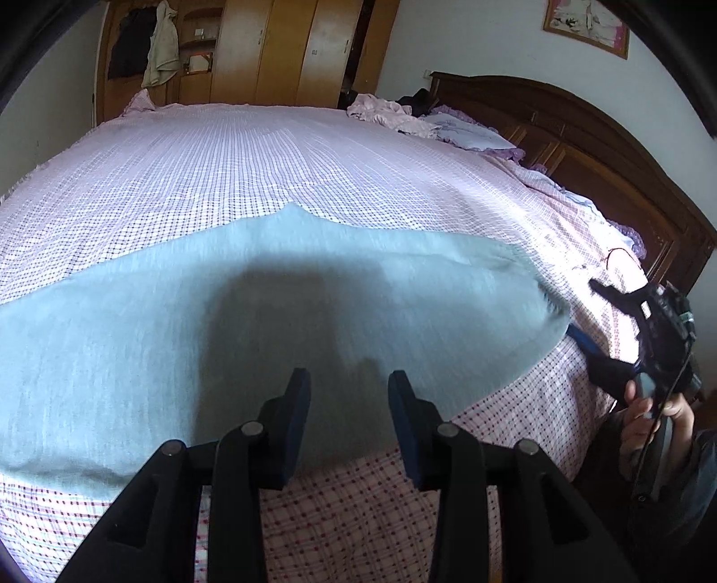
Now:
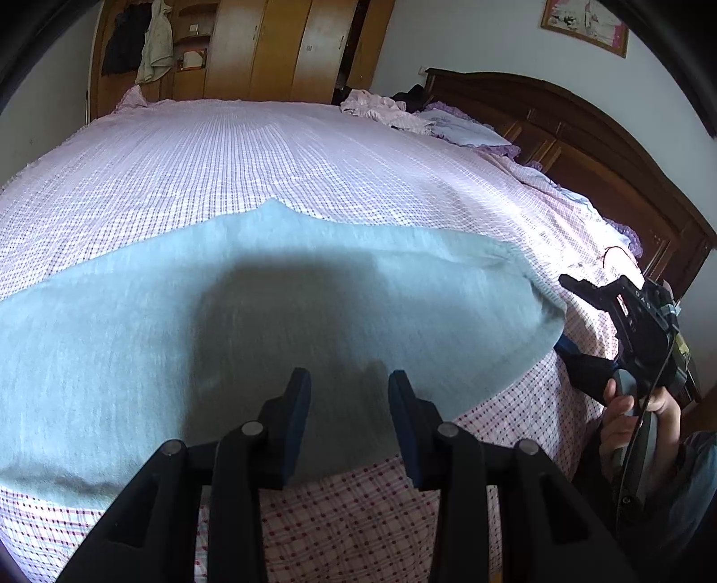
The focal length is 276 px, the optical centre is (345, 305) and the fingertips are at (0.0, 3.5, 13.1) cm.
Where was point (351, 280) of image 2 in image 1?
[366, 280]
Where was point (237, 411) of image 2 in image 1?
[250, 405]
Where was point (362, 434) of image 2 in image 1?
[364, 430]
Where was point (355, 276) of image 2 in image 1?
[369, 276]
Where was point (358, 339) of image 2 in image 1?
[366, 337]
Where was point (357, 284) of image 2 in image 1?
[372, 284]
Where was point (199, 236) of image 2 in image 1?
[223, 237]
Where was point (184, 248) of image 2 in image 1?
[208, 249]
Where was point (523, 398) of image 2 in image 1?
[529, 391]
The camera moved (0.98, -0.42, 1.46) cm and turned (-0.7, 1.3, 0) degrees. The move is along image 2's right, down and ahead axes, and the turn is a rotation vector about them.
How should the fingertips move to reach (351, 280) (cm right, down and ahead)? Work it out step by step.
Same point in image 1: (366, 280)
Lens distortion: small
With the camera's turn undone = (366, 280) rotated by (0.7, -1.3, 0) degrees = (360, 277)
Shift in x = 360 - 351 = 9 px, too small to triangulate
Estimated depth ~ 21.0 cm
Right of the camera = (x - centre x) * depth / focal length = (351 - 345) * 21.0 / 276 = 0.5 cm
Down from the camera = (y - centre y) * depth / focal length = (280 - 305) * 21.0 / 276 = -1.9 cm
From the fingertips = (right, down, depth) - fingertips = (0.5, -1.9, 21.0) - (0.0, 3.5, 13.1) = (0.5, -5.4, 7.9) cm
Would the fingertips close on that exact spot? no
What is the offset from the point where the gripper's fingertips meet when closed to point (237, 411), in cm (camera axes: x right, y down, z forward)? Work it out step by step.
Same point in image 1: (250, 405)
Lens distortion: too large to triangulate
Estimated depth ~ 12.4 cm
Right of the camera ~ -5.5 cm
Down from the camera ~ 5.3 cm
From the fingertips = (right, down, depth) - fingertips = (-5.5, 5.3, 12.4) - (0.0, 3.5, 13.1) = (-5.5, 1.8, -0.7) cm
Would the fingertips close on that exact spot? no
